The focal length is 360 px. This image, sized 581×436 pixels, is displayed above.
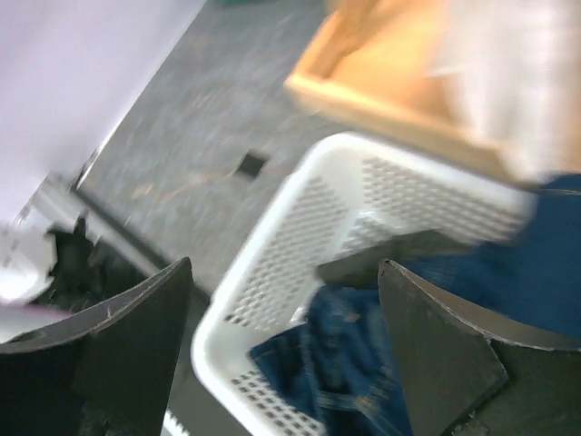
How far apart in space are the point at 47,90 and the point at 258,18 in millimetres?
371

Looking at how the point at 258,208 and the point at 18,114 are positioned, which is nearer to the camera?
the point at 258,208

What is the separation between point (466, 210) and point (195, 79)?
1.571 ft

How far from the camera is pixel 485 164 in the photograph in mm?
363

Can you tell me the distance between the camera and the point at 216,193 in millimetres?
503

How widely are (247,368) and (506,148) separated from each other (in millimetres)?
272

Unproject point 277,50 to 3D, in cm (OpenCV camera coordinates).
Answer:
(-1.8, -26.2, 54.9)

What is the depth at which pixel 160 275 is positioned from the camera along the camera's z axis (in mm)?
123

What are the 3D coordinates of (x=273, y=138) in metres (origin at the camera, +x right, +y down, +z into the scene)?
(-0.021, -0.112, 0.498)

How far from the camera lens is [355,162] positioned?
36.7 cm

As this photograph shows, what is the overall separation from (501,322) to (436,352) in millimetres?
18

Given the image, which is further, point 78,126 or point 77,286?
point 78,126

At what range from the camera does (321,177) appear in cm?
36.4

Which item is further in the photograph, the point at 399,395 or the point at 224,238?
the point at 224,238

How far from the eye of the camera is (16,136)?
0.583 metres

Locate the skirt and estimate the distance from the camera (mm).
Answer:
(363, 373), 298 mm

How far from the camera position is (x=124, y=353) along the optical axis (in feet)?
0.289

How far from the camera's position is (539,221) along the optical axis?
0.651ft
